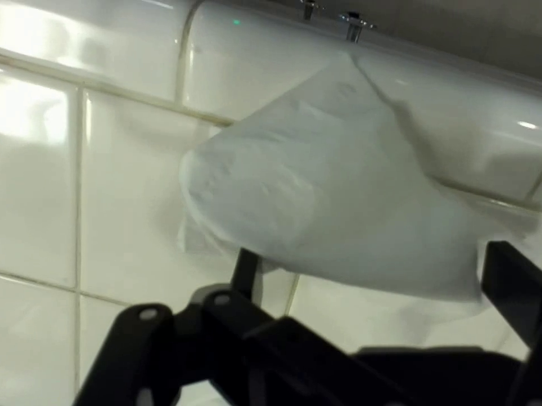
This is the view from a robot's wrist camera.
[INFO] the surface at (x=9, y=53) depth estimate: 7.2 inches
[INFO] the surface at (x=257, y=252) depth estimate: 6.2 inches
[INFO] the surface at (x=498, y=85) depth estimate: 6.4 inches
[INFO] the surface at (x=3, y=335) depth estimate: 10.1 inches
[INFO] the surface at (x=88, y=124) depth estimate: 7.5 inches
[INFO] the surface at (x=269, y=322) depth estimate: 3.8 inches
